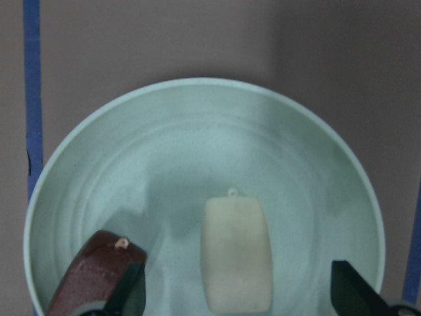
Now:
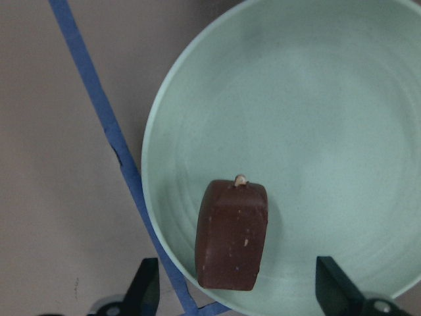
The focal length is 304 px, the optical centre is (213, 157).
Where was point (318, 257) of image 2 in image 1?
on the gripper
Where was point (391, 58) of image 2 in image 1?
[317, 183]
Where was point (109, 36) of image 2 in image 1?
[66, 53]
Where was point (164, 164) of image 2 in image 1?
[63, 193]
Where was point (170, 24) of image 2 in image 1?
[127, 66]
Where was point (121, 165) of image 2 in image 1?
[29, 174]
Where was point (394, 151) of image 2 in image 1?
[293, 269]
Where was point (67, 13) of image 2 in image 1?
[35, 16]
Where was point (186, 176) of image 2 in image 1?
[85, 212]
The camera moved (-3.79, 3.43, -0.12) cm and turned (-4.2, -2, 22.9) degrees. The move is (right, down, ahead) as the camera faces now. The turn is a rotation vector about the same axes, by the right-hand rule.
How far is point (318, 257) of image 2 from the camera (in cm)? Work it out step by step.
Match in image 1: it moves with the camera, so can't triangulate
Depth by eye ≈ 15.1 cm
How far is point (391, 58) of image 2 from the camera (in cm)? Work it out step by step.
Match in image 1: (317, 183)
Lens distortion: small
Without the rotation = (317, 183) rotated by (4.2, 2, -22.9) degrees = (326, 116)
Parallax in x = 326 − 391 = -65 px
Pixels from centre = 326 − 213 = 113 px
Depth = (focal length × move right − pixels from centre × move ahead) / parallax = (304 × (-3.79) − 113 × (-0.12)) / (-65) = (-1152.16 − (-13.56)) / (-65) = -1138.6 / (-65) = 17.5 cm
